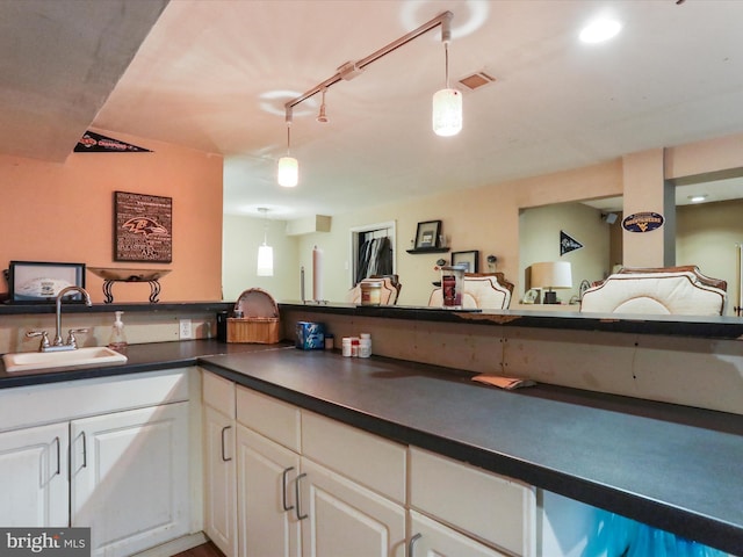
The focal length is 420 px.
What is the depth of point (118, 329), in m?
2.043
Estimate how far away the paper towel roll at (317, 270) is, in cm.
220.5
